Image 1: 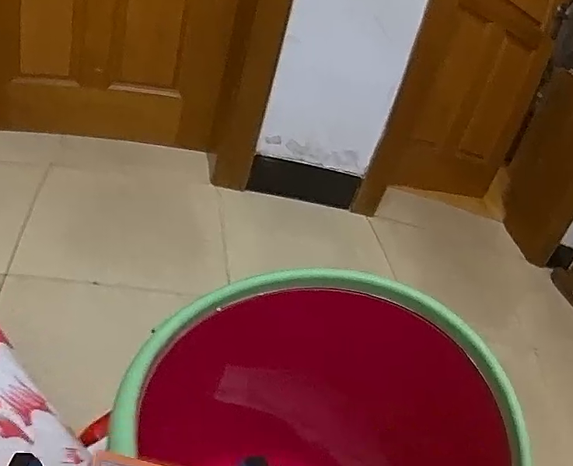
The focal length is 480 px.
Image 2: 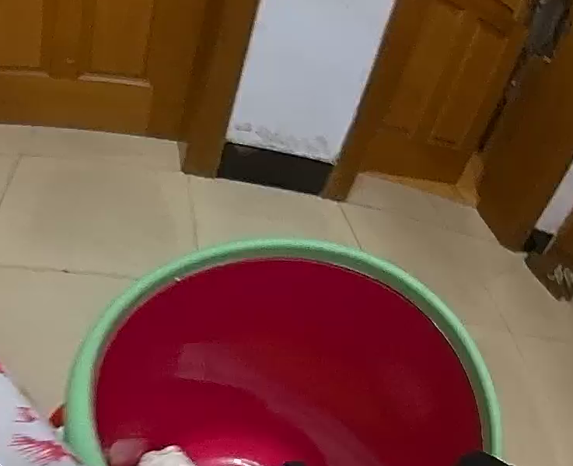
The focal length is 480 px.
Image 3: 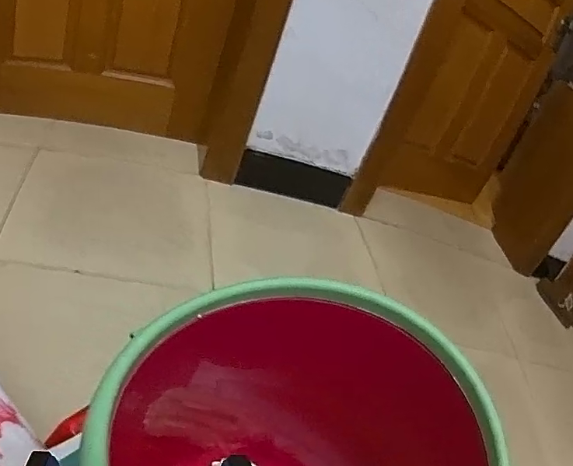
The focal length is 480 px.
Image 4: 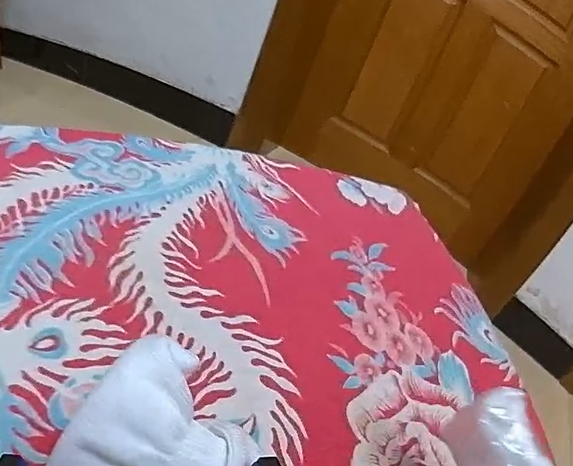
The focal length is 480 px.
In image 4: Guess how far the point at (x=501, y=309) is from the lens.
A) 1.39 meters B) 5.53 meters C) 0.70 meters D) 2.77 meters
A
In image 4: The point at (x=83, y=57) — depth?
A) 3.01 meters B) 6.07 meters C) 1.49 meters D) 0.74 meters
C
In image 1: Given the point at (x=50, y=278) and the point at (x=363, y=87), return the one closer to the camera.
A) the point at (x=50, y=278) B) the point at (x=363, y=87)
A
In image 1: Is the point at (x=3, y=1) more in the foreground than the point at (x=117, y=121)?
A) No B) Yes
B
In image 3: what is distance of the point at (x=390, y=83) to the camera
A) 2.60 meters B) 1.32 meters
B
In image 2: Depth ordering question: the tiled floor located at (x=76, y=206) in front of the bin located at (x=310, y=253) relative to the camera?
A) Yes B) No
B
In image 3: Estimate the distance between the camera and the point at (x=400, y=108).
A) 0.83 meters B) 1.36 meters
B
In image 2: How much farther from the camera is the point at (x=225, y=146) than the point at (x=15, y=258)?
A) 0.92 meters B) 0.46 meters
B
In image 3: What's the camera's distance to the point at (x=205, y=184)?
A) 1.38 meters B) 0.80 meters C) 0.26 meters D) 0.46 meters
A
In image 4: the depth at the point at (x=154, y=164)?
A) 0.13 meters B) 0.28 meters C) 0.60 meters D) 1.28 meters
B
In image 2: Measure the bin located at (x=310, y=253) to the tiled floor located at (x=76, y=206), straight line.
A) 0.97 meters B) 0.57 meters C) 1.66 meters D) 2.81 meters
A
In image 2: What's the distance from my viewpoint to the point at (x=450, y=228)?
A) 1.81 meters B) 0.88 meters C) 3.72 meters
A
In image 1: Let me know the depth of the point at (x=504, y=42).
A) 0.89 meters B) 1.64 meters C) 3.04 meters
B
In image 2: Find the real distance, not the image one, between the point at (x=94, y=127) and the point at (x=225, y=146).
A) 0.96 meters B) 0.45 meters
B
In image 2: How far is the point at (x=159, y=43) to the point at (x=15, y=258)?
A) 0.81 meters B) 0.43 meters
A
